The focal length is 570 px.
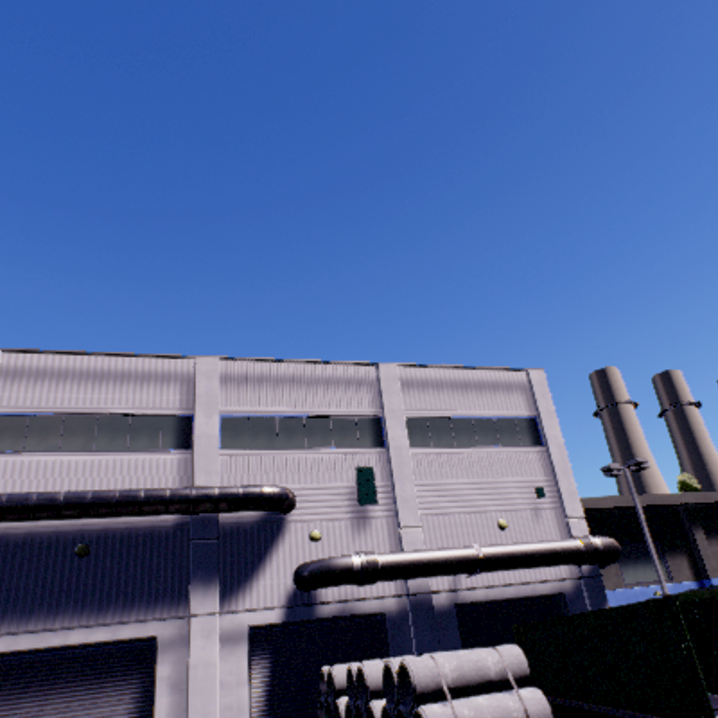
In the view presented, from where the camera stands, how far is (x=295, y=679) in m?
19.8

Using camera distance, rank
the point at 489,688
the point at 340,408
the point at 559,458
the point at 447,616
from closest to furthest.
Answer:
the point at 489,688 → the point at 447,616 → the point at 340,408 → the point at 559,458

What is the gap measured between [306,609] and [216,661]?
3441mm

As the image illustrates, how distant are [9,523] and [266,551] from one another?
28.5 ft

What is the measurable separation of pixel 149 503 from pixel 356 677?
10271 mm

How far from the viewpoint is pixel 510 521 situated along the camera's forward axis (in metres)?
24.7

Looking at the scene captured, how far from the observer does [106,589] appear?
19.4m

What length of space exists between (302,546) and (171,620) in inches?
201

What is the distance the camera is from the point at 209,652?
19076mm

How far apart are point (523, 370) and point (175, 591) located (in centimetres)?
1871

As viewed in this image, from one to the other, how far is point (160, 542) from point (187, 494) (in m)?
2.00

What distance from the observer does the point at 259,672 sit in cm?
1964

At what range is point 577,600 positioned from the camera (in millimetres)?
23756

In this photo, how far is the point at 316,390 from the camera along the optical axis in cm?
2515

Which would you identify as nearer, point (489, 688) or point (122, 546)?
point (489, 688)

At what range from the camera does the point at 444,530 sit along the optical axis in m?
23.6

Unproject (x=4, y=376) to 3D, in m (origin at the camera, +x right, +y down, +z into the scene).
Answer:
(-13.25, 0.82, 21.83)

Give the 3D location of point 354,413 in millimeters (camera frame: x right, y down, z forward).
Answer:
(-161, 2600, 25103)

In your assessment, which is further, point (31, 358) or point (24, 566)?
point (31, 358)

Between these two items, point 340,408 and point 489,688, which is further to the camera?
point 340,408

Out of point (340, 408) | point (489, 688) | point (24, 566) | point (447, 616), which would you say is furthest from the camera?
point (340, 408)

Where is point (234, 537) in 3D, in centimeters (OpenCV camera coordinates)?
(-459, 679, 2126)

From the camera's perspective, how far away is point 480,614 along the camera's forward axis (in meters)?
22.7
